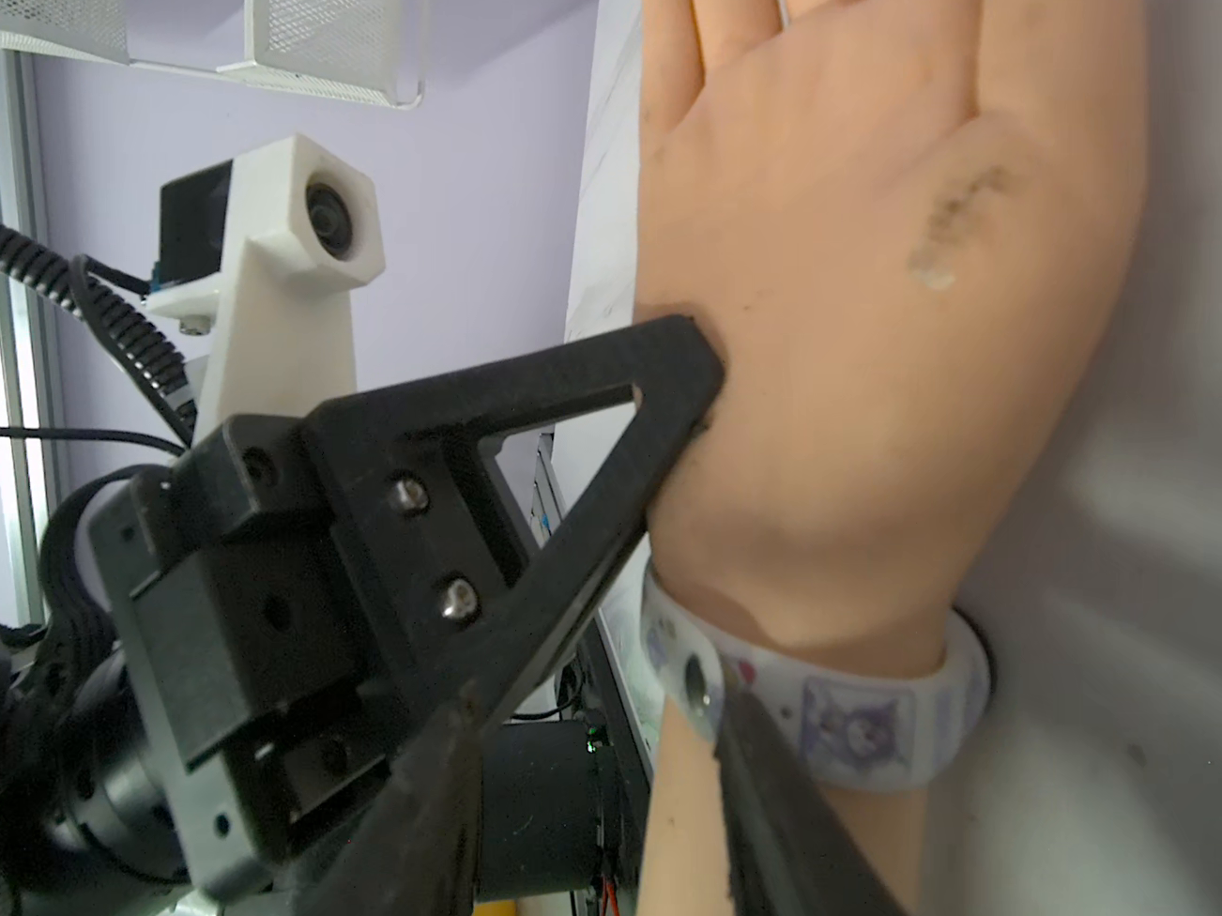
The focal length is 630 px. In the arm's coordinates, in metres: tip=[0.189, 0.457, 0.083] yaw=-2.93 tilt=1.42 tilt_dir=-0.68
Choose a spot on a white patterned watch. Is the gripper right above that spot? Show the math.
White patterned watch: pixel (875, 735)
Spot straight below the gripper: (973, 729)
Error right in the image ≈ 0.016 m (as if seen from straight overhead; perspective puts the point's pixel left of the landing spot)
Error up in the image ≈ 0.001 m
Image right, in the arm's axes = (cos(yaw), sin(yaw)) = (cos(-2.93), sin(-2.93)) = (-0.978, -0.210)
Image up, in the arm's axes = (-sin(yaw), cos(yaw)) = (0.210, -0.978)
Move = error right × image right + error up × image up = 0.016 × (-0.978, -0.210) + 0.001 × (0.210, -0.978) = (-0.015, -0.004) m
New position = tip + move = (0.189, 0.457) + (-0.015, -0.004) = (0.174, 0.453) m
Distance to move = √((-0.015)² + (-0.004)²) = 0.016 m
Lined up (within 0.02 m)? 0.016 < 0.02, so yes
